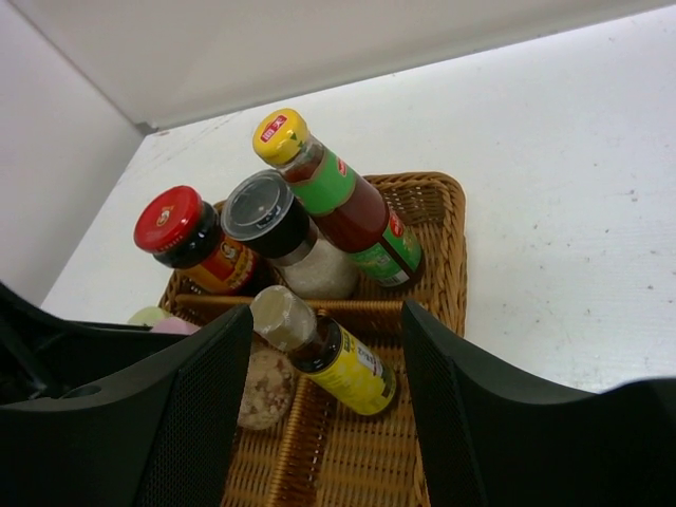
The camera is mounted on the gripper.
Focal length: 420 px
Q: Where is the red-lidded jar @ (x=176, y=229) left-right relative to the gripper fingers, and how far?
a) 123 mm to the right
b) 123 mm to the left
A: b) 123 mm to the left
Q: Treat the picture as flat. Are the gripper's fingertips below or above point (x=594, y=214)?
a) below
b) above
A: a) below
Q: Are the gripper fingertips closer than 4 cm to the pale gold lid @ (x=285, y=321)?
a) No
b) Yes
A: a) No
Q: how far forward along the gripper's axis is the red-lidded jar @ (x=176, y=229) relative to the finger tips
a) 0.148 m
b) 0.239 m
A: a) 0.148 m
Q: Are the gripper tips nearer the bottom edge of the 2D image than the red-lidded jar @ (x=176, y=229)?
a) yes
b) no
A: a) yes
